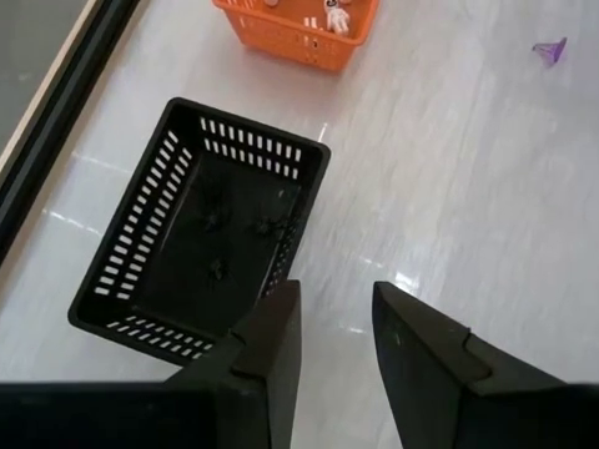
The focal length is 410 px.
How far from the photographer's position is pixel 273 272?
28.5 centimetres

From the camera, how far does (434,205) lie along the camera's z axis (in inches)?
12.16

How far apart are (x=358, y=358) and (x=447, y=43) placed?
10.65 inches

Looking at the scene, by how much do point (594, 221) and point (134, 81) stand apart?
381mm

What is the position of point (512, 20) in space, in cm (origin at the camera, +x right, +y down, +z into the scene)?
(18.6, -17.9, 35.1)

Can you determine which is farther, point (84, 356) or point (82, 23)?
point (82, 23)

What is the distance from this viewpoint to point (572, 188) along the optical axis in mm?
313

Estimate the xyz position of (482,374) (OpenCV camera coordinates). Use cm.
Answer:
(2.7, 2.2, 6.0)

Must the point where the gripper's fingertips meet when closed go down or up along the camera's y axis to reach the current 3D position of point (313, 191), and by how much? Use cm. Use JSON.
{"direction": "up", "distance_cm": 4.1}

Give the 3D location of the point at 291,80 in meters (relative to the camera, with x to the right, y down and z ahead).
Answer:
(-0.007, -0.118, 0.333)

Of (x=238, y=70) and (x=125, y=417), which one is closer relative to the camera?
(x=125, y=417)

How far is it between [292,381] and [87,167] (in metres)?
0.291

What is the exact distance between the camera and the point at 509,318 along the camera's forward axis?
0.948ft

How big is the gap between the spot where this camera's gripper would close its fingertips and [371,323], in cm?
18.9

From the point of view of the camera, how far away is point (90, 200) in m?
0.306

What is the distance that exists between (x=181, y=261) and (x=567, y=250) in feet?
0.943

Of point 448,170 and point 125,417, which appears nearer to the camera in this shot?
point 125,417

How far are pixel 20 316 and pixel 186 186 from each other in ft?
0.487

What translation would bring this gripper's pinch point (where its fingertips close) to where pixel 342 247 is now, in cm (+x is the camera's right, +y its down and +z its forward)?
(2.1, -0.3, 19.1)

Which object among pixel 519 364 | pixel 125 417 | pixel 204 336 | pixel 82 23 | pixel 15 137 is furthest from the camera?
pixel 82 23

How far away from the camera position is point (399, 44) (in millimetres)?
343

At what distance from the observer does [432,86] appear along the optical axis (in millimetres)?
334

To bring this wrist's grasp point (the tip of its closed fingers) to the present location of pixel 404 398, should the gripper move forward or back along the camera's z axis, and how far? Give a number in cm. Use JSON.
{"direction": "back", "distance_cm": 2.8}

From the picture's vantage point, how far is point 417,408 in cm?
7.5

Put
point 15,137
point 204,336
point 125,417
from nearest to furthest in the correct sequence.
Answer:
1. point 125,417
2. point 204,336
3. point 15,137

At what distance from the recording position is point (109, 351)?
0.280 m

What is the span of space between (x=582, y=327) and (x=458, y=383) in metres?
0.296
